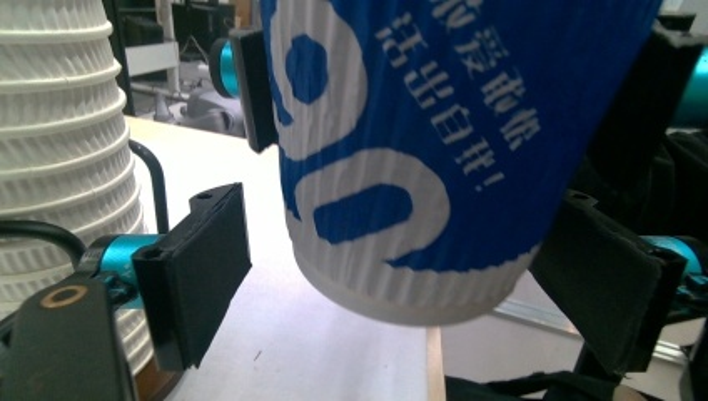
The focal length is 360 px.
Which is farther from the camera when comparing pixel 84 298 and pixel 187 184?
pixel 187 184

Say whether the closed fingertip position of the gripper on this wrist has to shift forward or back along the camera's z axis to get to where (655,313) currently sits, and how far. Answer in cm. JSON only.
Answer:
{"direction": "back", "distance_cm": 5.3}

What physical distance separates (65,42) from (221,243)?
0.313 feet

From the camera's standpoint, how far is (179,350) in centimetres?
7.2

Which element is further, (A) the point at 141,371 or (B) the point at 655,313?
(A) the point at 141,371

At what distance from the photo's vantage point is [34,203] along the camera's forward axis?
13.0cm

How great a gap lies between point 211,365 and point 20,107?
0.176m

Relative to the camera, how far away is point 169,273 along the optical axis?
2.68 inches

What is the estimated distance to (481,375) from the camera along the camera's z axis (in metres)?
1.031

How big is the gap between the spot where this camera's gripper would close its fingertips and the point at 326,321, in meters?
0.183

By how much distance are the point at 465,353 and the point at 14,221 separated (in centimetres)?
115.7

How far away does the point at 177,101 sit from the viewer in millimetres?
2306

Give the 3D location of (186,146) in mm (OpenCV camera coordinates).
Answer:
(-233, -75, 501)

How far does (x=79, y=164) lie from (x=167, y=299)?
10.0cm

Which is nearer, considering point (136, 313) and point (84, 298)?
point (84, 298)

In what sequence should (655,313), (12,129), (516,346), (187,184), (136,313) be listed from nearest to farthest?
(655,313) < (12,129) < (136,313) < (187,184) < (516,346)

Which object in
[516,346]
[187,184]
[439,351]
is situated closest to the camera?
[439,351]

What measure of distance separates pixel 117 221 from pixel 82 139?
41mm

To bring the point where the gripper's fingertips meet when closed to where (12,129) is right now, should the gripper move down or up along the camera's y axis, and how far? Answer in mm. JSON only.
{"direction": "up", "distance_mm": 31}

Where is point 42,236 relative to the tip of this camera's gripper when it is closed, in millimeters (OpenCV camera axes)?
(-122, 5, 16)

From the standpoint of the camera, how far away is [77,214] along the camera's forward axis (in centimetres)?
14.2

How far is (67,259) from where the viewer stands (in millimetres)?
145

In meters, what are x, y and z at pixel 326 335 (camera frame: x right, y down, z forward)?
(-0.020, 0.098, 0.263)

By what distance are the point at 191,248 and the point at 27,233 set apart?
0.318ft

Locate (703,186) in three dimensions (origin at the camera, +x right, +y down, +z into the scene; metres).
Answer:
(0.268, -0.011, 0.276)

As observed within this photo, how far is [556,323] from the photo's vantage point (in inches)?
49.52

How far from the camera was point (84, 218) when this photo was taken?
144 mm
